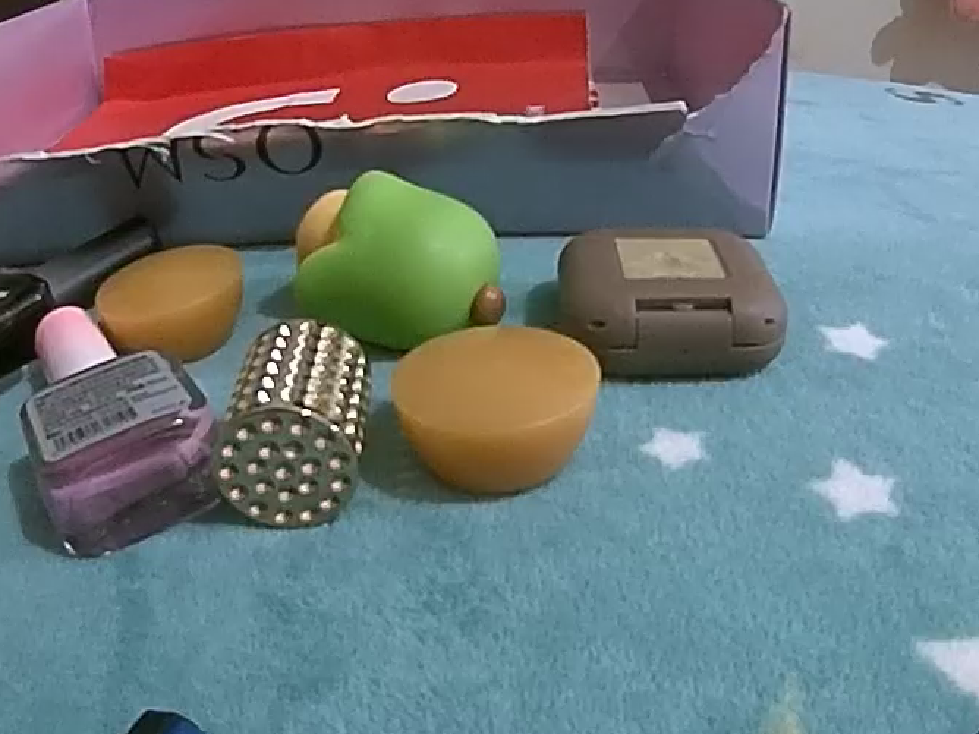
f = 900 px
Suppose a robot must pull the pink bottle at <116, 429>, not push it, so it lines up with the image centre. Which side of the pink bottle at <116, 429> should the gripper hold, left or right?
right
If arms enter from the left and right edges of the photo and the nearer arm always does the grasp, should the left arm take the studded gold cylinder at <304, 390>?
yes
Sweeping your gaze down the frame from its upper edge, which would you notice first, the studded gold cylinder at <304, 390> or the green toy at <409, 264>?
the green toy
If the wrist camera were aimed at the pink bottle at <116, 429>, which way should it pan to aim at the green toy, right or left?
right
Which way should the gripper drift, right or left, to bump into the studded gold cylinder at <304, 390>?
left
